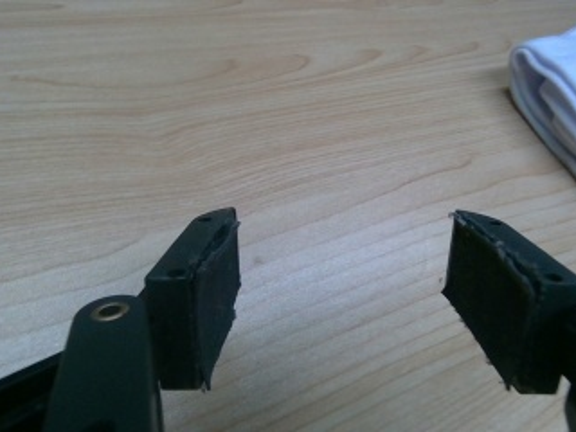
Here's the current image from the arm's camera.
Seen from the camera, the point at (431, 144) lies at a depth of 194 mm.
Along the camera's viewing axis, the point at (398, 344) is 130 mm out.
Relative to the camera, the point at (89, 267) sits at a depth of 129 mm.
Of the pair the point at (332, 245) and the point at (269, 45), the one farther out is the point at (269, 45).
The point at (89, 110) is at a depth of 169 mm.
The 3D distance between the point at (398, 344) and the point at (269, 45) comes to 173 mm.
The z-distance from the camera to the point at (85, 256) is 131 mm.
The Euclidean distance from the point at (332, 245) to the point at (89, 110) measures 118 mm.
